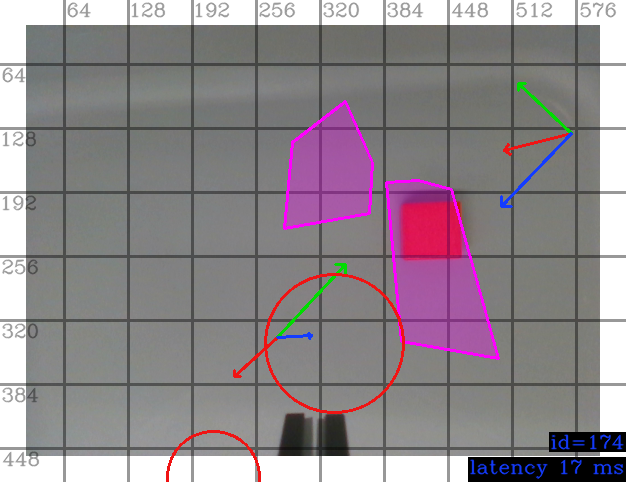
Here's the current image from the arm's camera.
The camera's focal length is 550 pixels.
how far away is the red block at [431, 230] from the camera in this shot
42.6 cm

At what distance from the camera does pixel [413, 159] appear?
44.7 cm

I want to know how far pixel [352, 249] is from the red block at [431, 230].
6.6 cm

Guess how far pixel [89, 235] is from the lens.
45.6 cm

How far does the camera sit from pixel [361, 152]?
44.9 cm

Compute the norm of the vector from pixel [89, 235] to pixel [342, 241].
20.9 cm

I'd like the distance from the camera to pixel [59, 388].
45.2 cm

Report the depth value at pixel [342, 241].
44.7 cm

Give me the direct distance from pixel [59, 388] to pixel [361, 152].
31.3 cm

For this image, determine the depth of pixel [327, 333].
44.4 cm

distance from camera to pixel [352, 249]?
44.7 cm

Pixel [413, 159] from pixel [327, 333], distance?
15.8 cm

